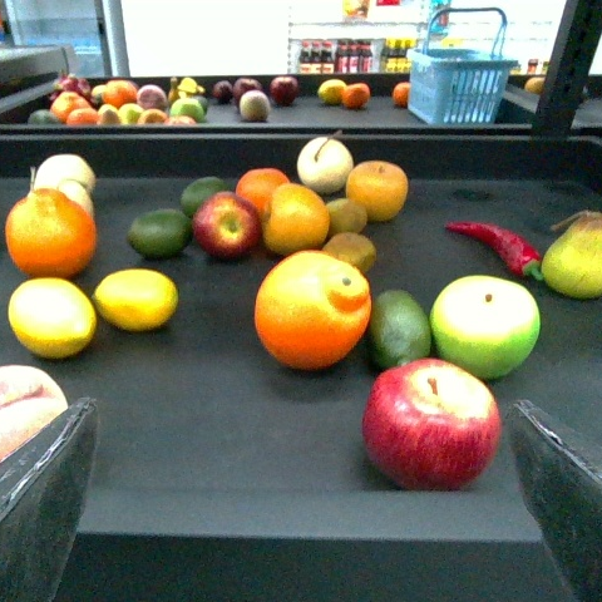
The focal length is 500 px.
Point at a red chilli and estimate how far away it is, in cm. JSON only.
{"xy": [496, 245], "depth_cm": 62.8}
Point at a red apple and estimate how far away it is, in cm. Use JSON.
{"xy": [432, 423], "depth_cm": 28.3}
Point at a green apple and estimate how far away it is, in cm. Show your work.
Position in the image: (483, 324)
Endpoints: (436, 297), (532, 348)
Span in pixels = sqrt((532 - 436)^2 + (348 - 297)^2) = 109 px
Real span: about 8.4 cm
Depth = focal length * real span / span in pixels = 500 * 8.4 / 109 = 38.5 cm
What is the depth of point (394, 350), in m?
0.404
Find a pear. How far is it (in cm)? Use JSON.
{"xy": [582, 257], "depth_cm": 51.6}
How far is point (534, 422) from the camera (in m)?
0.090
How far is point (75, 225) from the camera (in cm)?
55.2
